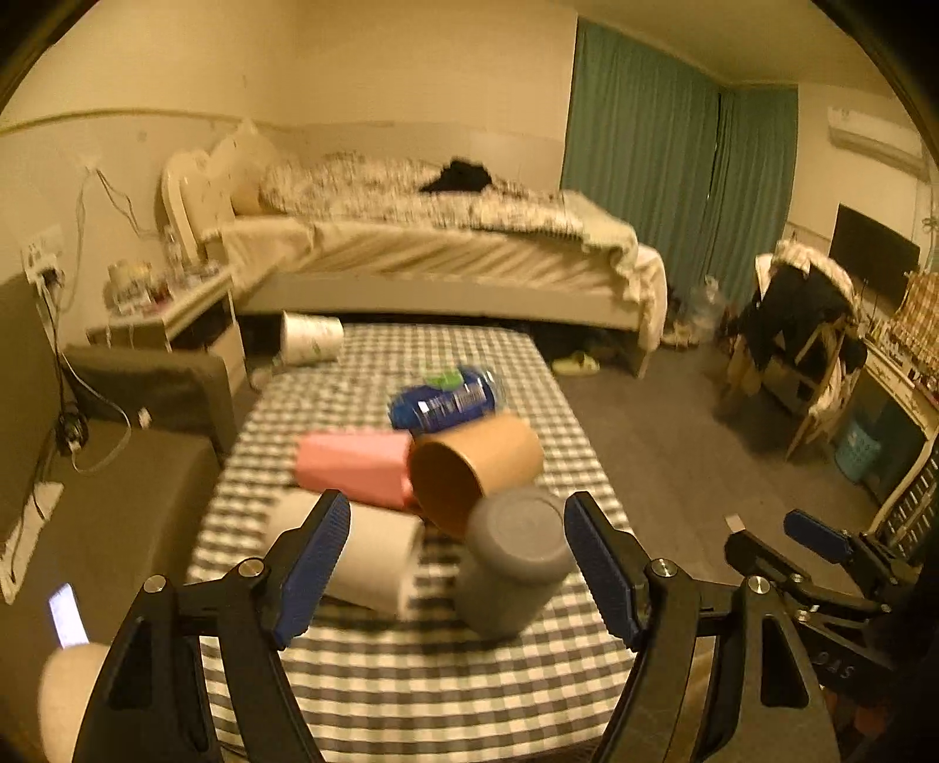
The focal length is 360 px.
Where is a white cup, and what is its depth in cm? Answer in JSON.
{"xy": [369, 557], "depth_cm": 19.7}
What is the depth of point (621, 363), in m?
1.694
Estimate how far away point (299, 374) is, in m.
0.449
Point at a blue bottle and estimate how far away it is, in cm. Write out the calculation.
Location: (446, 399)
Edges: (389, 420), (493, 385)
Span in pixels = sqrt((493 - 389)^2 + (420 - 385)^2) = 110 px
Physical span ≈ 10.9 cm
Distance from the camera = focal length * physical span / span in pixels = 360 * 10.9 / 110 = 35.7 cm
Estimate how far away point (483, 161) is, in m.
2.232
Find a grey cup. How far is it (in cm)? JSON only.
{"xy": [513, 563], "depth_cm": 16.8}
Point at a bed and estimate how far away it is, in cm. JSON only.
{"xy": [440, 247], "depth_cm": 120.6}
